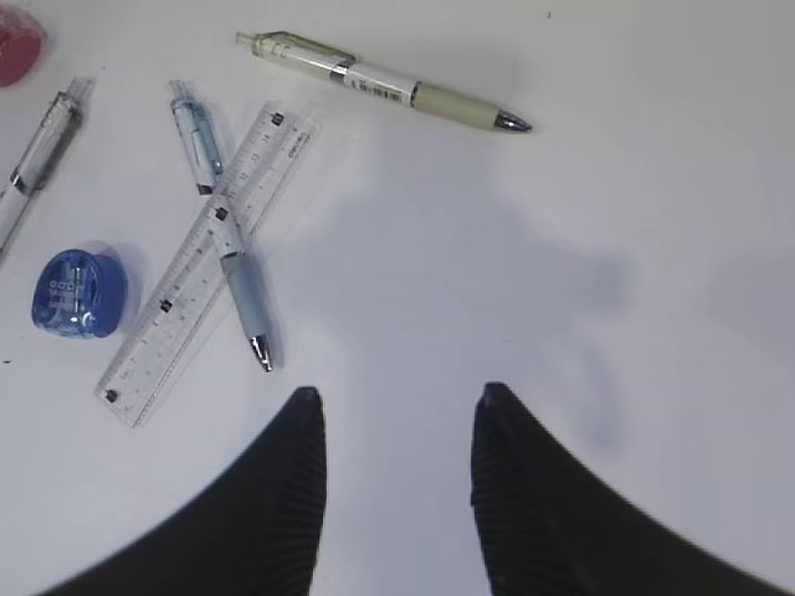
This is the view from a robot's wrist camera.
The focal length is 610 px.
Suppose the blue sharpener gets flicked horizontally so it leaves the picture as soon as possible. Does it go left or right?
Left
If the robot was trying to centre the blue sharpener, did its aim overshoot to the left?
No
